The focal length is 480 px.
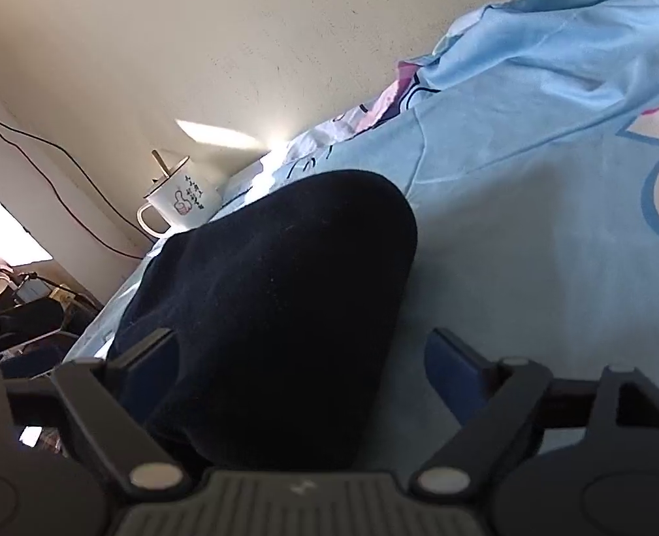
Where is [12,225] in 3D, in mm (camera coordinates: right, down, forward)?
(-574, -66, 748)

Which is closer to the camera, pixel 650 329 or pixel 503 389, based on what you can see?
pixel 503 389

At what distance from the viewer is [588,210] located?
0.199 m

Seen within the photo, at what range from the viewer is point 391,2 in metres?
0.461

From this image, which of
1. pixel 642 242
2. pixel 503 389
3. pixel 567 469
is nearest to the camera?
pixel 567 469

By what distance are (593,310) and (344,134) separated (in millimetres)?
411

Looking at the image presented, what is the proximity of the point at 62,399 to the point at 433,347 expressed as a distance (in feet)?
0.290

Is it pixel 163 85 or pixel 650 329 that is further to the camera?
pixel 163 85

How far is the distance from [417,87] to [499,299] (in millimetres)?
295

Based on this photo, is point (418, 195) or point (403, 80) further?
point (403, 80)

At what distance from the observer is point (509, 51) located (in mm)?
336

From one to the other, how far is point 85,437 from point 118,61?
2.266 ft

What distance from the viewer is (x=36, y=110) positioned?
730 mm

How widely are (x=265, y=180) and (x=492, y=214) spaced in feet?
1.324

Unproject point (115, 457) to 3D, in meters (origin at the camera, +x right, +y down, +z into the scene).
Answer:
(-0.030, 0.027, 0.061)

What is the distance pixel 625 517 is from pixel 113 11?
71.3 centimetres

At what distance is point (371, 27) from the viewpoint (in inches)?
19.25

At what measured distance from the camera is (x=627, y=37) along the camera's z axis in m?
0.246

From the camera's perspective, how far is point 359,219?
0.686ft

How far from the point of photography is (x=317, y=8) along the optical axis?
48.9 centimetres

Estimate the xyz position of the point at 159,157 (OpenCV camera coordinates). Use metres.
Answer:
(-0.265, -0.171, 0.717)

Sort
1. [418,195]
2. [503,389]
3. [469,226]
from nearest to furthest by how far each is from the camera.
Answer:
[503,389] < [469,226] < [418,195]

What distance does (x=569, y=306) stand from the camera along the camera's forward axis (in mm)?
175
